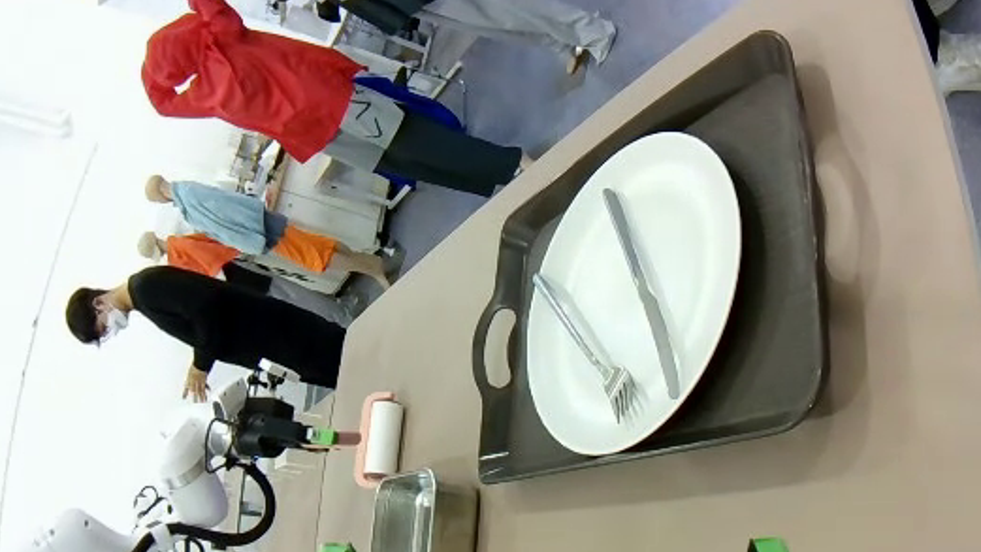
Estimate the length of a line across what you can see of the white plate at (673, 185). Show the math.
Physical size ≈ 25.6 cm
Edge pixels: (571, 449), (695, 138)
Size in the image = √((695 - 571)² + (449 - 138)²) = 335 px
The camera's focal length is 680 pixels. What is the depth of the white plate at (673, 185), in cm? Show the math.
Depth = focal length · physical size / size in the image = 680 · 25.6 / 335 = 52.0 cm
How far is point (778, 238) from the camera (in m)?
0.42
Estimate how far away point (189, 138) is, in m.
4.64
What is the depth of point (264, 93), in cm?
198.8
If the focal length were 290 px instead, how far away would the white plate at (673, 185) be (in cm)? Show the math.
Depth = focal length · physical size / size in the image = 290 · 25.6 / 335 = 22.2 cm
